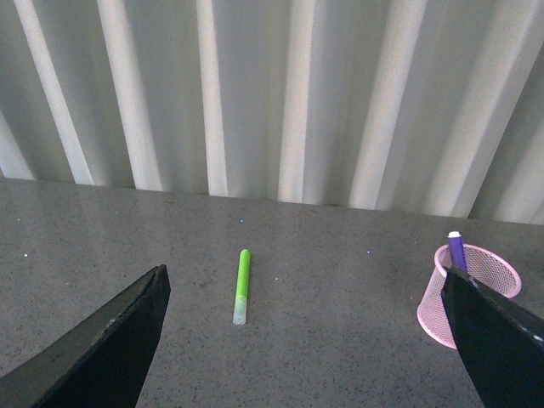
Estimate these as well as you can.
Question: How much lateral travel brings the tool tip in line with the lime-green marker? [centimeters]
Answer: 4.9 cm to the left

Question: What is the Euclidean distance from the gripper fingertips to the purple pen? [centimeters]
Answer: roughly 37.3 cm

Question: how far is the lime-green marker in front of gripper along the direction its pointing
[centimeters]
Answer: roughly 27.5 cm

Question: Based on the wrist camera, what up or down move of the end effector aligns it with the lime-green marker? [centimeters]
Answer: 25.8 cm down

